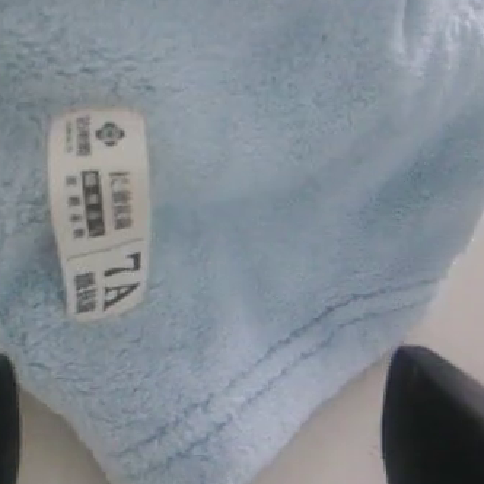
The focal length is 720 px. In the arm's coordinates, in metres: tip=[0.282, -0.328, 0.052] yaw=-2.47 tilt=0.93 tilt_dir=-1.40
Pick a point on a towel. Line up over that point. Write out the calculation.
Towel: pixel (279, 99)
Spot straight below the gripper: (59, 473)
Gap right in the picture ≈ 0.029 m
Gap up in the picture ≈ 0.086 m
Picture right, in the arm's axes = (cos(yaw), sin(yaw)) = (cos(-2.47), sin(-2.47)) = (-0.783, -0.622)
Picture up, in the arm's axes = (-sin(yaw), cos(yaw)) = (0.622, -0.783)
Move = gap right · picture right + gap up · picture up = 0.029 · (-0.783, -0.622) + 0.086 · (0.622, -0.783) = (0.031, -0.085) m
New position = tip + move = (0.282, -0.328) + (0.031, -0.085) = (0.313, -0.413) m
Distance to move = √(0.031² + (-0.085)²) = 0.090 m
Lined up already (within 0.02 m)? 0.090 ≥ 0.02, so no
